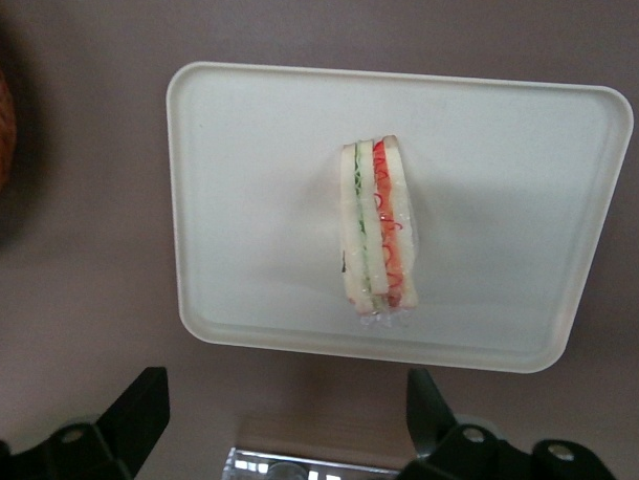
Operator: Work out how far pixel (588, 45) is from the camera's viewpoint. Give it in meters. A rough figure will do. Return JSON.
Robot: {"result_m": 0.31}
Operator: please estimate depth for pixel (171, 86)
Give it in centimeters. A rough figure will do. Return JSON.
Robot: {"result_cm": 34}
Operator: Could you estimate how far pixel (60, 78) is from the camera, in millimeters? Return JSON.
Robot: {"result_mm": 350}
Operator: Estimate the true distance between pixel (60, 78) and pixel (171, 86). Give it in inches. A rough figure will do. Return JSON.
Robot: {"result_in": 4}
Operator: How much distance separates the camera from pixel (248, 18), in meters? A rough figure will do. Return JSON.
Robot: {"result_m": 0.32}
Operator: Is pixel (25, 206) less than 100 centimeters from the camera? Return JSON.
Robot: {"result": true}
